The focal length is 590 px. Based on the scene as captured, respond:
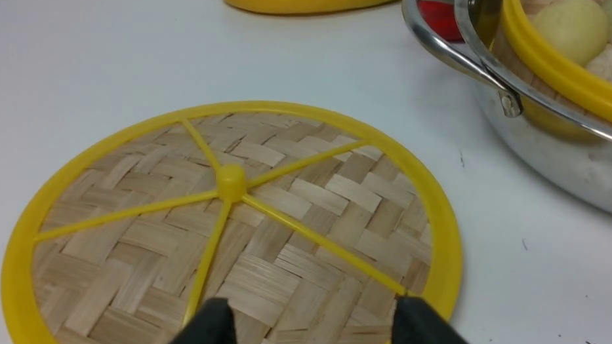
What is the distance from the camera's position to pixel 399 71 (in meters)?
0.43

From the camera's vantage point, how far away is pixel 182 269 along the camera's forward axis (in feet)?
0.85

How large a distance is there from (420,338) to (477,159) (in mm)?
278

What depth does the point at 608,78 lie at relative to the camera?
29.8 cm

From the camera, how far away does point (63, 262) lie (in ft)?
0.89

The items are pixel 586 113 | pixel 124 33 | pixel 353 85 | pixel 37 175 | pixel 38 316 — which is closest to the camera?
pixel 38 316

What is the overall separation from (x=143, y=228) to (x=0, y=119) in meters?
0.17

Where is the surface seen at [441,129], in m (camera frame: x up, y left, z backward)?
(0.027, -0.086, -0.380)

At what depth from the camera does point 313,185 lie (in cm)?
29.8

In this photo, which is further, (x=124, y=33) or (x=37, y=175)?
(x=124, y=33)

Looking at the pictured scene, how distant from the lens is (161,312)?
0.806 ft

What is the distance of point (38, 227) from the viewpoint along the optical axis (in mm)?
290

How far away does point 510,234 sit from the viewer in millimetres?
313

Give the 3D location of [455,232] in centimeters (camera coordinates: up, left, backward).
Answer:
(-3.0, -7.5, -29.6)

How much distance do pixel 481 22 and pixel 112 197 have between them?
0.24 m

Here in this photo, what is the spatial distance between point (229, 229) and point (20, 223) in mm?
109

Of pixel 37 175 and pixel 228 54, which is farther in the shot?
pixel 228 54

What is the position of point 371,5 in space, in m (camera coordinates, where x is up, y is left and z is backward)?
(0.138, -0.054, -0.498)

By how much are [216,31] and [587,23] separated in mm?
272

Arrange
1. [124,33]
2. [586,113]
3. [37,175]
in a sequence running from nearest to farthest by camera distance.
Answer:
1. [586,113]
2. [37,175]
3. [124,33]

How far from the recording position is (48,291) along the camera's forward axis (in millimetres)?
259

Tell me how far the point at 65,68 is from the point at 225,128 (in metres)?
0.16

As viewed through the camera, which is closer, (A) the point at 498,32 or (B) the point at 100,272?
(B) the point at 100,272
